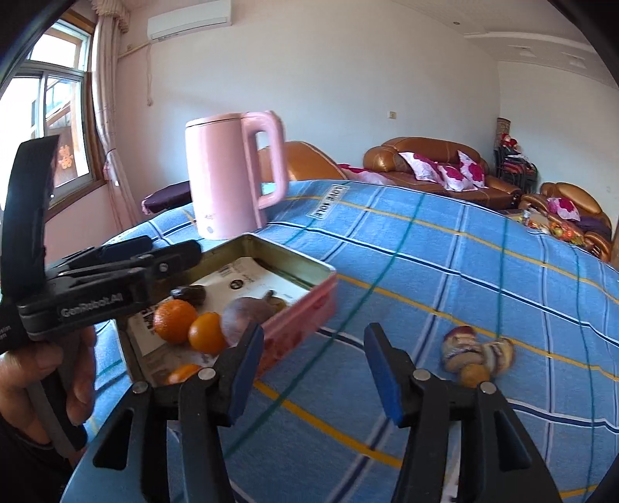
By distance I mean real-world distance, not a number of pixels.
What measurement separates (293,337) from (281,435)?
84 millimetres

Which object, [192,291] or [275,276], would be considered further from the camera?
[275,276]

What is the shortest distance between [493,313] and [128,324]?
1.381ft

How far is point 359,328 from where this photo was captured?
21.6cm

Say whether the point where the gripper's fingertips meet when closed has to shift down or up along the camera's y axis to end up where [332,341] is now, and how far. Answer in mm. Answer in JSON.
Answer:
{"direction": "down", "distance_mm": 31}

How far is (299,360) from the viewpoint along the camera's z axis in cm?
19.2

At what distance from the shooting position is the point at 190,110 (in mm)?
1614

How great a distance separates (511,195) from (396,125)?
1.732m

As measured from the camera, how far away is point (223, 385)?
71 millimetres

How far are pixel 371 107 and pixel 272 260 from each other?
2615mm

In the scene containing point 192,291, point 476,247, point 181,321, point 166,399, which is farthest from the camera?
point 476,247

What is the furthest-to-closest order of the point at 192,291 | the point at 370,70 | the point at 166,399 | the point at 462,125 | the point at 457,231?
the point at 462,125 > the point at 370,70 > the point at 457,231 > the point at 192,291 > the point at 166,399

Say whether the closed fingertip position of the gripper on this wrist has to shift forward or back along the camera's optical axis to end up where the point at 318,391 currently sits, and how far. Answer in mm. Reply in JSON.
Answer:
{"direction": "forward", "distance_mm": 35}

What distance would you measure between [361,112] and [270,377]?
2679 mm

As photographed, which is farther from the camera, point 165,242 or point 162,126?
point 162,126

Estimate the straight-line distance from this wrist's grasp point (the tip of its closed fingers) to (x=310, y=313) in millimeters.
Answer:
72

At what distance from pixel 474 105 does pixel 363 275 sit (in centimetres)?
403.8

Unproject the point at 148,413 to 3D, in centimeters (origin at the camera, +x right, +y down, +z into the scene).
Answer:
(-5.3, 4.8, 5.2)

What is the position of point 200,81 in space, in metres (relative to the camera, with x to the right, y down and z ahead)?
(-1.020, -1.687, 1.497)

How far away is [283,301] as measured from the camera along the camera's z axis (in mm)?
224

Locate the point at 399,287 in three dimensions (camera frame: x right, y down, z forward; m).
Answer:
(0.101, 0.024, 0.262)

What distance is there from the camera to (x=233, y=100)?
1716 millimetres

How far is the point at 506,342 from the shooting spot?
0.475 ft

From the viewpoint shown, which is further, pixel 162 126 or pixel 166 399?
pixel 162 126

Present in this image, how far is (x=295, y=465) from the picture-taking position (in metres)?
0.114

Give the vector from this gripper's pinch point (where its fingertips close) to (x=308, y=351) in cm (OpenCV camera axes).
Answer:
(-0.4, 3.8, 7.0)

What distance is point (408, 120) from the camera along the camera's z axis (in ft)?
7.548
